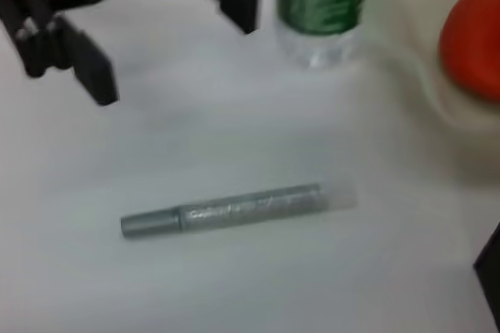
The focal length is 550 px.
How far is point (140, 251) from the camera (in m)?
0.306
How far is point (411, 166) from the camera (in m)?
0.320
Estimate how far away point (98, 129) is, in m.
0.358
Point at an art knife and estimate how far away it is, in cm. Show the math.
Position in the image: (225, 210)
Opposite edges: (121, 229), (352, 192)
Size in the image = √((352 - 121)² + (229 - 192)²) = 234 px
Real size ≈ 13.1 cm
Depth = focal length · real size / size in the image = 550 · 13.1 / 234 = 30.8 cm
